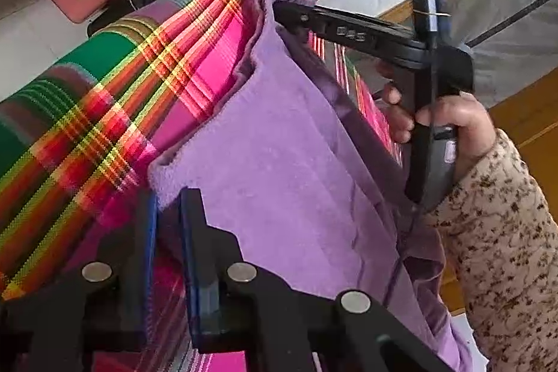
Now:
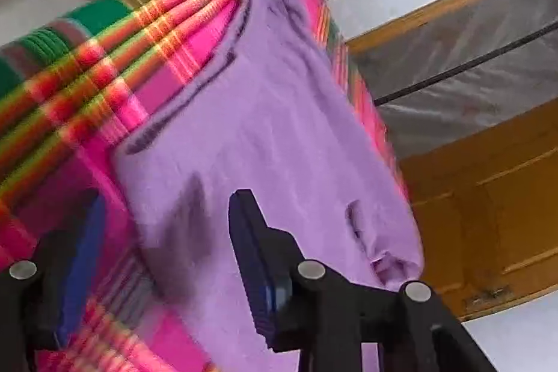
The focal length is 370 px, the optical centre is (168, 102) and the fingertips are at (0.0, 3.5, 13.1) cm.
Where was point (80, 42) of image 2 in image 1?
[86, 91]
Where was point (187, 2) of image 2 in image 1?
[190, 27]
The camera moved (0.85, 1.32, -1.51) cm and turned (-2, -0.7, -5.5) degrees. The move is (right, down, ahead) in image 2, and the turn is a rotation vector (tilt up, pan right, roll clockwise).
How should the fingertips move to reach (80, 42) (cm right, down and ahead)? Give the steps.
In image 1: (86, 91)
Lens distortion: small
With the camera's turn undone = (86, 91) rotated by (2, 0.7, 5.5) degrees = (93, 71)
Parallax in y = 71 − 42 = 29 px
Pixels from centre = 71 − 102 = -31 px
Depth = (focal length × move down − pixels from centre × move ahead) ÷ parallax = (370 × 1.32 − (-31) × (-1.51)) ÷ 29 = (488.4 − 46.81) ÷ 29 = 441.59 ÷ 29 = 15.2 cm
Right of the camera = (x − centre x) × depth ÷ focal length = (80 − 168) × 15.2 ÷ 370 = -3.6 cm
Down from the camera = (y − centre y) × depth ÷ focal length = (42 − 102) × 15.2 ÷ 370 = -2.5 cm
From the fingertips = (right, down, depth) − fingertips = (-3.6, -2.5, 15.2) − (0.0, 3.5, 13.1) = (-3.6, -6.0, 2.1) cm
Between the fingers? no
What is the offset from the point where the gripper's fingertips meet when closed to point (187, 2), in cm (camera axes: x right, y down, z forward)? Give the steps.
In image 1: (190, 27)
Lens distortion: small
With the camera's turn undone = (190, 27) rotated by (2, 0.7, 5.5) degrees = (202, 16)
Parallax in x = 202 − 187 = 15 px
Pixels from centre = 202 − 168 = 34 px
Depth = (focal length × move right − pixels from centre × move ahead) ÷ parallax = (370 × 0.85 − 34 × (-1.51)) ÷ 15 = (314.5 − (-51.34)) ÷ 15 = 365.84 ÷ 15 = 24.4 cm
Right of the camera = (x − centre x) × depth ÷ focal length = (187 − 168) × 24.4 ÷ 370 = 1.3 cm
Down from the camera = (y − centre y) × depth ÷ focal length = (2 − 102) × 24.4 ÷ 370 = -6.6 cm
From the fingertips = (right, down, depth) − fingertips = (1.3, -6.6, 24.4) − (0.0, 3.5, 13.1) = (1.3, -10.1, 11.3) cm
Between the fingers? no
